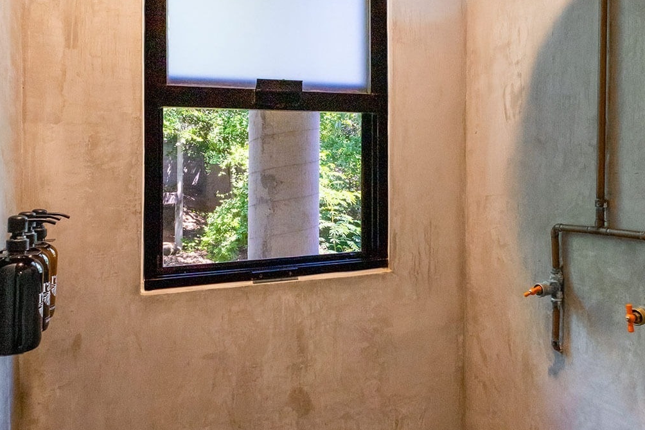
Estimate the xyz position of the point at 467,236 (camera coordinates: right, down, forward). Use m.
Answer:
(0.63, 0.09, 1.91)

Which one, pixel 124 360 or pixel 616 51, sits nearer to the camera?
pixel 616 51

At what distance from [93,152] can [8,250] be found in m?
0.53

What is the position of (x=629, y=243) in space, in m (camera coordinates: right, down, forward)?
(0.85, 0.08, 1.21)

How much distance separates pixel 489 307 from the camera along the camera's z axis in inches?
70.3

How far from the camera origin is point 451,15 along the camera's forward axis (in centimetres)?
187

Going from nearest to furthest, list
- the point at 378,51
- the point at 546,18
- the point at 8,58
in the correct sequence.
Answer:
the point at 8,58 < the point at 546,18 < the point at 378,51

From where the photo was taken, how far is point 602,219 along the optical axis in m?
1.27

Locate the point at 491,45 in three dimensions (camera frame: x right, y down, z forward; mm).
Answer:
(664, -666, 1747)

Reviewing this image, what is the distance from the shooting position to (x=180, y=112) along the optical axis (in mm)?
1702

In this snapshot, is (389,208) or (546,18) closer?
(546,18)

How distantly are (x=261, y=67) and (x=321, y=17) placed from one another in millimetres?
324

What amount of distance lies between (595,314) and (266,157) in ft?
4.27

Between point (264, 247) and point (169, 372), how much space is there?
0.57m

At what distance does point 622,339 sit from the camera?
48.4 inches

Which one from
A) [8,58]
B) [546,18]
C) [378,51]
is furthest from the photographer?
[378,51]

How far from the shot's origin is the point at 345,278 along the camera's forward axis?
175cm

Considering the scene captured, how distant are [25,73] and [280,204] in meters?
0.94

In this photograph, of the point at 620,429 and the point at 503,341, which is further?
the point at 503,341

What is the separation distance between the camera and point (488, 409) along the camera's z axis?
179 cm

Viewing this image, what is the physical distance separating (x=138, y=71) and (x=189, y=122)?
32 cm

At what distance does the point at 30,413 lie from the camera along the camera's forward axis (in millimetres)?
1399

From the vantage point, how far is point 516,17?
1612 mm
